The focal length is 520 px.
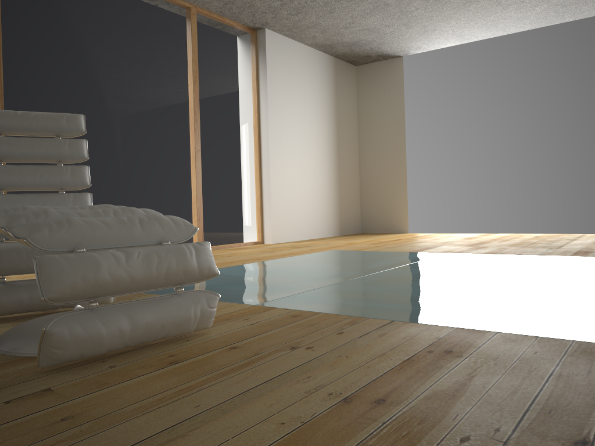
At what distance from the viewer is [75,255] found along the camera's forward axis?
1.37 metres

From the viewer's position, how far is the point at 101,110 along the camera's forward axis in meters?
4.27

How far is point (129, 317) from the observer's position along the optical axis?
4.75 feet

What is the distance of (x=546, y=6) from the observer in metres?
5.44

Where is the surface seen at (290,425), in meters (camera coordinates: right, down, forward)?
(-0.01, 0.40, 0.95)

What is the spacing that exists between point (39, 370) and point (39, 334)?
25 centimetres

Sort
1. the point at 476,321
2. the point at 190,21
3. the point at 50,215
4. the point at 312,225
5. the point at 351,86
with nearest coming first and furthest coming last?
the point at 50,215 < the point at 476,321 < the point at 190,21 < the point at 312,225 < the point at 351,86

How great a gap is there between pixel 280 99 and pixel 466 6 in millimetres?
2226

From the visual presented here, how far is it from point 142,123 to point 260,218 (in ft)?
5.99

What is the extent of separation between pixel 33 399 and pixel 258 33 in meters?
5.33

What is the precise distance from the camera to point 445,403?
103 cm

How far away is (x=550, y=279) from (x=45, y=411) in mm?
2363

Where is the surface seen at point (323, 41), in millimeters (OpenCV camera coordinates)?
(327, -2055, 6372)

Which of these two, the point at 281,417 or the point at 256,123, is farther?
the point at 256,123

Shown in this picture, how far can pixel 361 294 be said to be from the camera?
233cm

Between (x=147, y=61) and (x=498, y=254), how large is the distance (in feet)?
11.2

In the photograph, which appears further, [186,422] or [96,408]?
[96,408]

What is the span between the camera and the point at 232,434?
923 mm

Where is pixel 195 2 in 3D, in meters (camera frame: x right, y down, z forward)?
(-1.00, -2.01, 5.06)

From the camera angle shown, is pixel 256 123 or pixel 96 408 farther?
pixel 256 123

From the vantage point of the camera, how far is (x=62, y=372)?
1.32 meters

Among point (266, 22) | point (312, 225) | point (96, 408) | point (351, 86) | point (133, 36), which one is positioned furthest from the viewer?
point (351, 86)

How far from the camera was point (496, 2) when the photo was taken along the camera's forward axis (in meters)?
5.30
